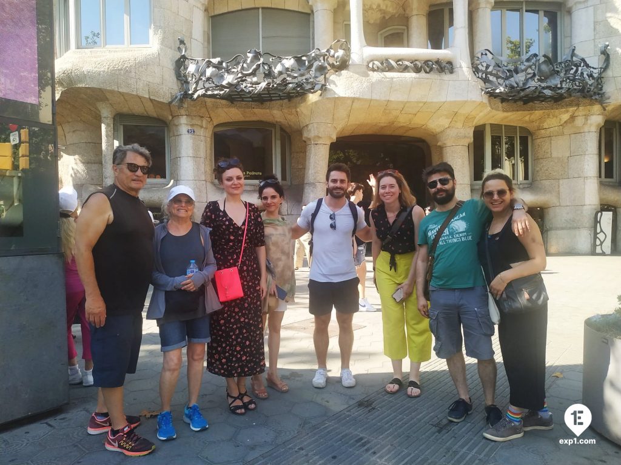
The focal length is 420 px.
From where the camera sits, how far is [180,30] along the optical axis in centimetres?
1202

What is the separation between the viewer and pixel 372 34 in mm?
14461

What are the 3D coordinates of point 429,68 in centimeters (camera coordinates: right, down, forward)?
(333, -461, 1171)

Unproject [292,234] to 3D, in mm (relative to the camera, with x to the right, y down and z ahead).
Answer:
(-165, 14, 3848)

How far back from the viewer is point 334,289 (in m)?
3.71

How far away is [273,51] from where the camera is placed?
44.7 ft

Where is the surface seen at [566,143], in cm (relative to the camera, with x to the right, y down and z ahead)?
(883, -306, 1438)

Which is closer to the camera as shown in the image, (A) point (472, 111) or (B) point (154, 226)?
(B) point (154, 226)

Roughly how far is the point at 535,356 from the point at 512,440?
60 cm

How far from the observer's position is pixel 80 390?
374cm

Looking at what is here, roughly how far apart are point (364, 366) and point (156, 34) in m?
11.1

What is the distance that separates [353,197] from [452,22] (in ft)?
35.3

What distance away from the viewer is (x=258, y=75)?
1199 cm

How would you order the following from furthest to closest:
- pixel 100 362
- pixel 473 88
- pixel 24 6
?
1. pixel 473 88
2. pixel 24 6
3. pixel 100 362

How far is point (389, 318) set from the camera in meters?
3.71

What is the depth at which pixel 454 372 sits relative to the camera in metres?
3.23

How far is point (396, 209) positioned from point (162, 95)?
32.9 ft

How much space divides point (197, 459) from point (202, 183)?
10.7 m

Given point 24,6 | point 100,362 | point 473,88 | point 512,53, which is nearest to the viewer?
point 100,362

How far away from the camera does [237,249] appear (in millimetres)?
3287

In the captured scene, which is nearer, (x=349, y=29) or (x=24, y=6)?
(x=24, y=6)

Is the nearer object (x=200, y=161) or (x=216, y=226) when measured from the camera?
(x=216, y=226)

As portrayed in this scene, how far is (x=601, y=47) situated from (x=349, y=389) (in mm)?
14816
